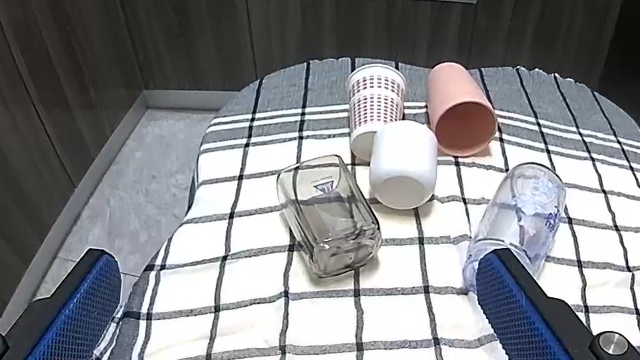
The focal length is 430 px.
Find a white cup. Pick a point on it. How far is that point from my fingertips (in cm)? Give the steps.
Where the fingertips would meet: at (297, 243), depth ~ 13.1 cm
White cup: at (402, 164), depth ~ 39.0 cm
Ahead = object depth - fingertip depth = 39.0 - 13.1 = 25.9 cm
Right of the fingertips ~ 9.7 cm
Down from the fingertips ~ -0.3 cm
Straight-line distance = sqrt(ahead**2 + right**2 + down**2) = sqrt(25.9**2 + 9.7**2 + (-0.3)**2) = 27.7 cm
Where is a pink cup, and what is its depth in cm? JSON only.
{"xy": [461, 113], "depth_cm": 47.7}
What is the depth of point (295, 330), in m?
0.33
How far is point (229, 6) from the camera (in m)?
1.14
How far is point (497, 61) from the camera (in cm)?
110.4
